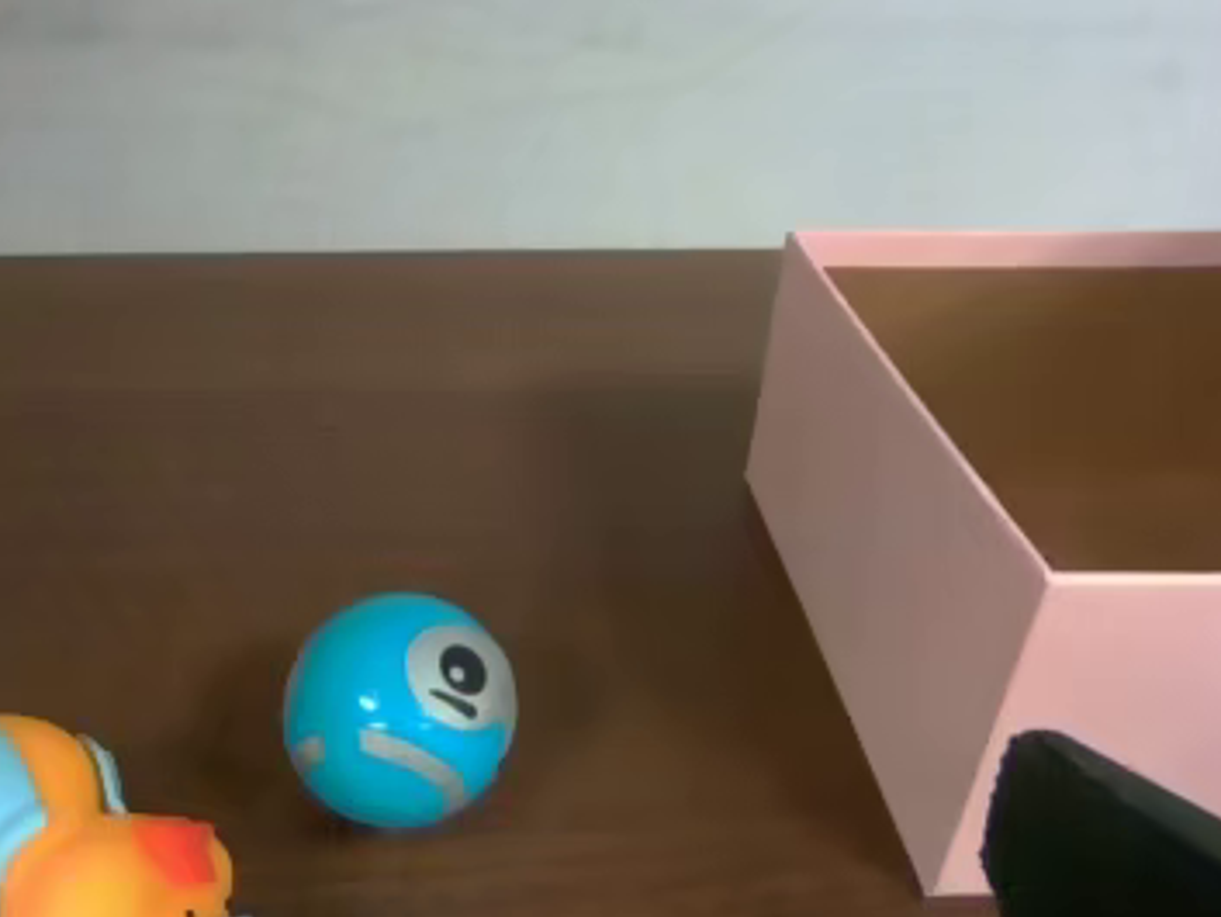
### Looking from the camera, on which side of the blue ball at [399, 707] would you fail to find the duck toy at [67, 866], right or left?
right

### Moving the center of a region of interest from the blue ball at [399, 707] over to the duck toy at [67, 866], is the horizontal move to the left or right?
left

